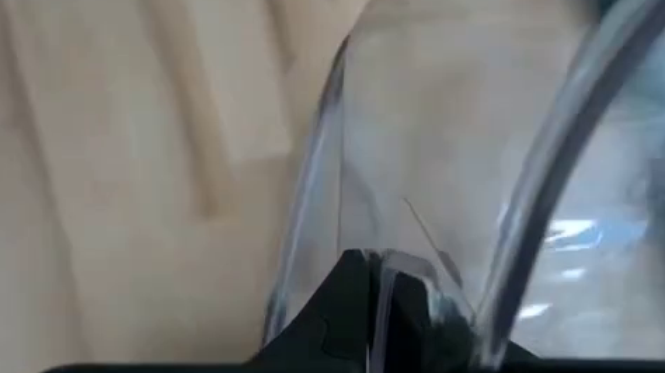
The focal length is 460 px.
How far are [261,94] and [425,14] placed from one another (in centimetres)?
13.1

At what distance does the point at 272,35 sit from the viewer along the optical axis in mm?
281

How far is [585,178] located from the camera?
33.8 centimetres

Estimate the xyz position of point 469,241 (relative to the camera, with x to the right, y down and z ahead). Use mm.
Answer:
(93, 38, 311)

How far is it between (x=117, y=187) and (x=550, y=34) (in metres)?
0.32

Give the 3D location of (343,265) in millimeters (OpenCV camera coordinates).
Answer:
(2, 17, 95)

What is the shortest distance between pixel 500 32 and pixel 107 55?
0.26m

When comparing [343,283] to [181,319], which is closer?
[343,283]

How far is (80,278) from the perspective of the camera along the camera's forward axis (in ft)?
0.79

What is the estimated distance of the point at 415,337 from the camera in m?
0.07

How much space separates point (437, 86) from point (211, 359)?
0.742 ft

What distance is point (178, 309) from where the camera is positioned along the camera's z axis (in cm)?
25.3

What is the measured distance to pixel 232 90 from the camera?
272mm

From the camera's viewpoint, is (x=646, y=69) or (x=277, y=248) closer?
(x=277, y=248)

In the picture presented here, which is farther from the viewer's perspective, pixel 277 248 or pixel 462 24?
pixel 462 24

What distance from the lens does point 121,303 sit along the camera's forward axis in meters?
0.24

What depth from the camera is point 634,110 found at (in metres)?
0.34

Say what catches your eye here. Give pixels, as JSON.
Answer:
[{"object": "thin clear wall", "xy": [444, 173]}]
